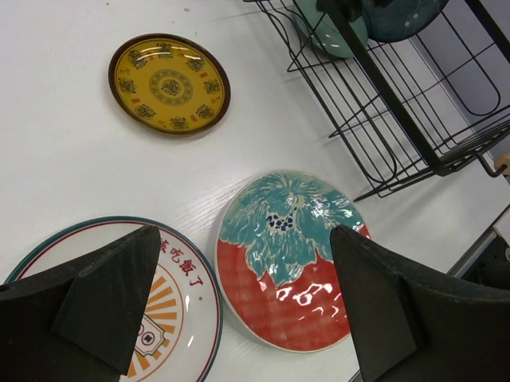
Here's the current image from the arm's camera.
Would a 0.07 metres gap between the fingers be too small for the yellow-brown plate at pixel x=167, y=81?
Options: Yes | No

Yes

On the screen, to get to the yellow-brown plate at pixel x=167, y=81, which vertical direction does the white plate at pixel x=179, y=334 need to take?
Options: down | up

up

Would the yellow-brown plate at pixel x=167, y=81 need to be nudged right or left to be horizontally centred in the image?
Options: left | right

right

